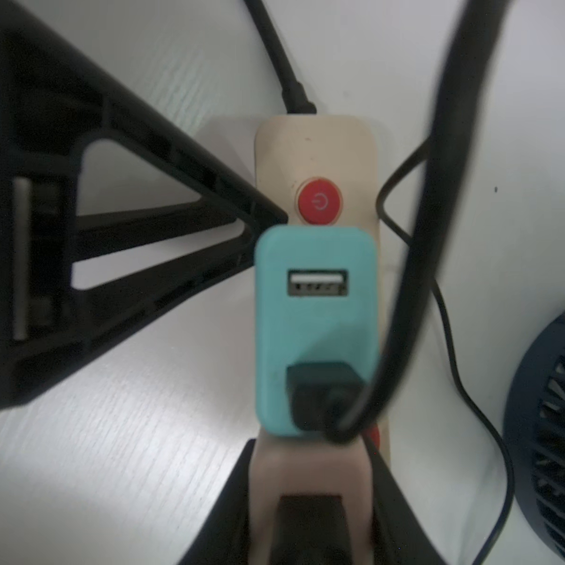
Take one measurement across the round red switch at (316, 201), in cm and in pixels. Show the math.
Actual span ≈ 1.7 cm
Edge pixels: (296, 201), (342, 201)
Span in the image = 342 − 296 = 46 px
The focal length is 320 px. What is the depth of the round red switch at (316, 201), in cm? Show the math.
Depth = focal length × actual span ÷ span in the image = 320 × 1.7 ÷ 46 = 11.8 cm
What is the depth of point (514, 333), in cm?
14.6
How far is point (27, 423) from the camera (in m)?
0.116
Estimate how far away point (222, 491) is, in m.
0.075
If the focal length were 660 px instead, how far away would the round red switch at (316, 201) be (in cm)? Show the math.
Depth = focal length × actual span ÷ span in the image = 660 × 1.7 ÷ 46 = 24.4 cm
